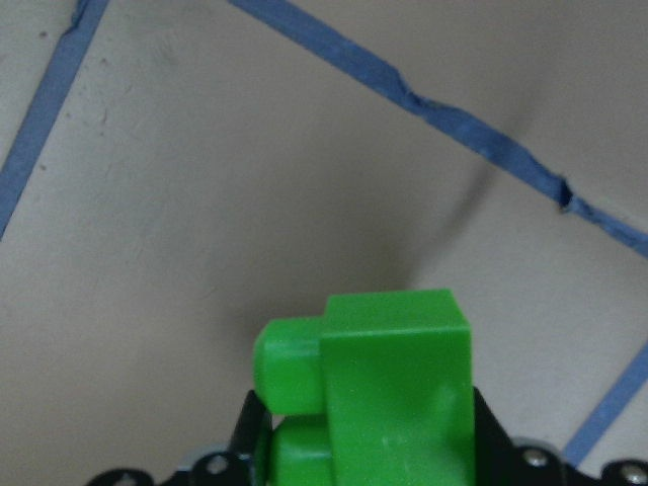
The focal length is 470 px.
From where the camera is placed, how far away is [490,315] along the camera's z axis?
175 mm

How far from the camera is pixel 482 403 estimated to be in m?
0.14

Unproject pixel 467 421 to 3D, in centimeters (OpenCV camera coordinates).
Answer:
(3.5, 4.5, 11.8)

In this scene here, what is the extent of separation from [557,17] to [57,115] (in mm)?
175

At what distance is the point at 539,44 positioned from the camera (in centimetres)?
15.7

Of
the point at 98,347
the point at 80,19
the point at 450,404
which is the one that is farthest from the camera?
the point at 98,347

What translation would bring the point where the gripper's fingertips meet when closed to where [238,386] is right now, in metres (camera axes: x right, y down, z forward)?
(-0.046, -0.002, 0.023)

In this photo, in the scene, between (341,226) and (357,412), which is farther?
(341,226)

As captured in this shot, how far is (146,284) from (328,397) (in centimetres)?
9.2

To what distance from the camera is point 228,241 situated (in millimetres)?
173

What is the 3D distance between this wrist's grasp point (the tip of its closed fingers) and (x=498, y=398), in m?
0.06

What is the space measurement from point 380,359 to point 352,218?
66 mm

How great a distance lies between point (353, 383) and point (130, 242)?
4.07 inches

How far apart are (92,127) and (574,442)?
0.713 ft

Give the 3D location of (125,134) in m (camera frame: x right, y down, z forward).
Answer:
(-0.071, -0.039, 0.167)

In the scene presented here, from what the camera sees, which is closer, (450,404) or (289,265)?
(450,404)

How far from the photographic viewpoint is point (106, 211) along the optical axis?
0.565 ft

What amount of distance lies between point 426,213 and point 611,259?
0.227 feet

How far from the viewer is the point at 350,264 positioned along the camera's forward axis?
17.3cm

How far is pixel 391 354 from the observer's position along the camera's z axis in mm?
116

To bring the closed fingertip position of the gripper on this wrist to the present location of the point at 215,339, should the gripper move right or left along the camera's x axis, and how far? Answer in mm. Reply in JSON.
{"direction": "left", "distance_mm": 54}

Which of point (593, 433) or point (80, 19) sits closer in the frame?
point (80, 19)

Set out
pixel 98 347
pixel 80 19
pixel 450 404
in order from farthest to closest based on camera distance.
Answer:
pixel 98 347 → pixel 80 19 → pixel 450 404

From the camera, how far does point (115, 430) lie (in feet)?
0.62

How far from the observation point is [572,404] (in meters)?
0.18

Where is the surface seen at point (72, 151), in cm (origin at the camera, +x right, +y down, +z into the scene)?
(-9.1, -3.3, 16.9)

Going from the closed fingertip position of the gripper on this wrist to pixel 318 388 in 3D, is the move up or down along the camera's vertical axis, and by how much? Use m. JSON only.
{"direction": "up", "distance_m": 0.019}
